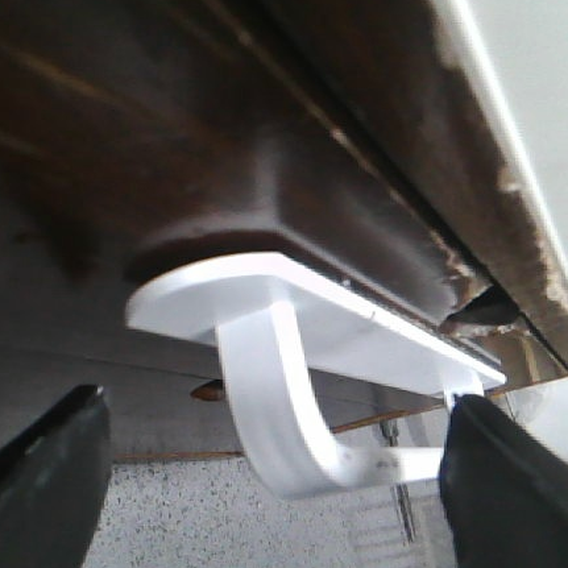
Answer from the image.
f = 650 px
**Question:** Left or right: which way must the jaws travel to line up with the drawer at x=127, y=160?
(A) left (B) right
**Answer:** A

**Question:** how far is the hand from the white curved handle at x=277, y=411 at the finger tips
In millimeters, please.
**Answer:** 10 millimeters

